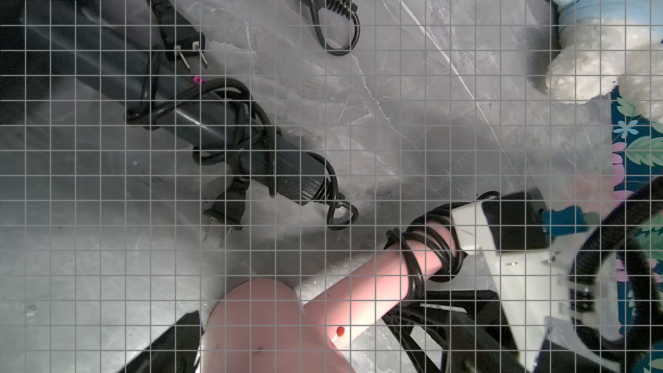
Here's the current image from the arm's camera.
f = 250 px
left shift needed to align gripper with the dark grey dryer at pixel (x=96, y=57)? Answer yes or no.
yes
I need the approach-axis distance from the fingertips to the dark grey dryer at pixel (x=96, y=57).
around 3.0 inches
